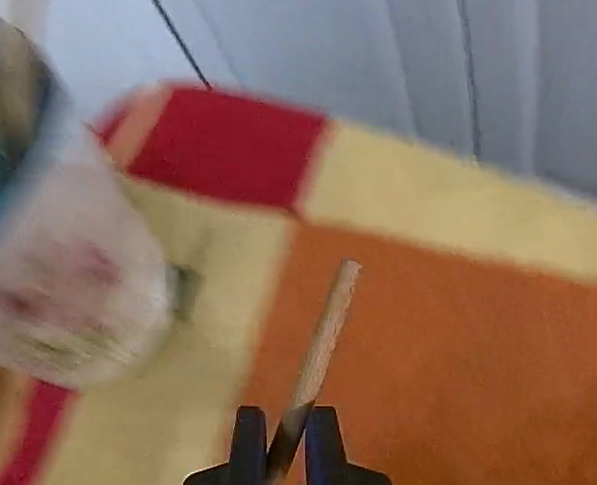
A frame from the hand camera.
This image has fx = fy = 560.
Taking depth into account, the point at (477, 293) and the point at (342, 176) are 9.1 cm apart.
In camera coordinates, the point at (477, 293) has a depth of 22.1 cm.
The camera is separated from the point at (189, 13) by 75.0 cm.
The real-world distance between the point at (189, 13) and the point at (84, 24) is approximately 15.5 cm.
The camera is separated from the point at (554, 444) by 18.0 cm.
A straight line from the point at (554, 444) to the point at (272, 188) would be 17.9 cm long.
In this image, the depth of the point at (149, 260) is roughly 23.5 cm.
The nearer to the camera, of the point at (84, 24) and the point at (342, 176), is the point at (342, 176).
